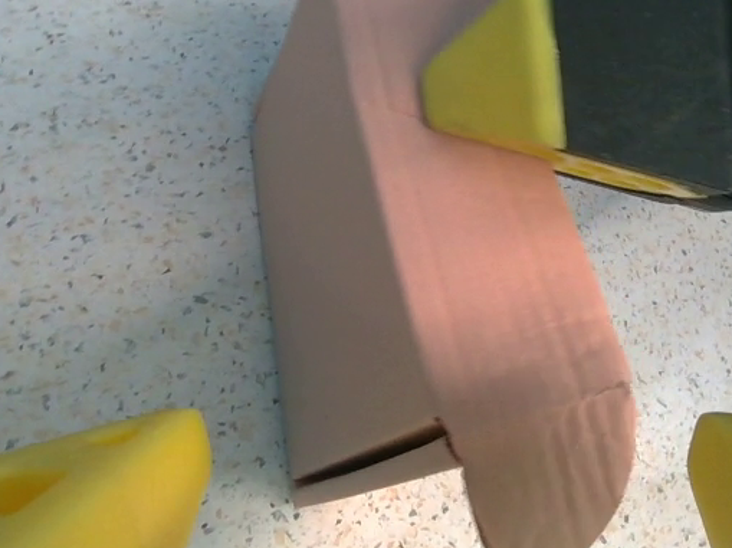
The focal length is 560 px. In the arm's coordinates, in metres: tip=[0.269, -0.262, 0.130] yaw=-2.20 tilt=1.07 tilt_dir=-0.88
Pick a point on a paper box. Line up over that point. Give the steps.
Paper box: at (445, 332)
Going straight down, the gripper lands at: (392, 465)
Gap right in the picture: about 0.002 m
Gap up in the picture: about 0.021 m
Picture right, in the arm's axes = (cos(yaw), sin(yaw)) = (cos(-2.20), sin(-2.20)) = (-0.589, -0.808)
Picture up, in the arm's axes = (-sin(yaw), cos(yaw)) = (0.808, -0.589)
Move = gap right * picture right + gap up * picture up = 0.002 * (-0.589, -0.808) + 0.021 * (0.808, -0.589) = (0.016, -0.014) m
Target = tip + move = (0.269, -0.262) + (0.016, -0.014) = (0.285, -0.276) m
Length of the move = sqrt(0.016^2 + (-0.014)^2) = 0.021 m
Lined up to begin with (within 0.02 m)? 0.021 >= 0.02, so no
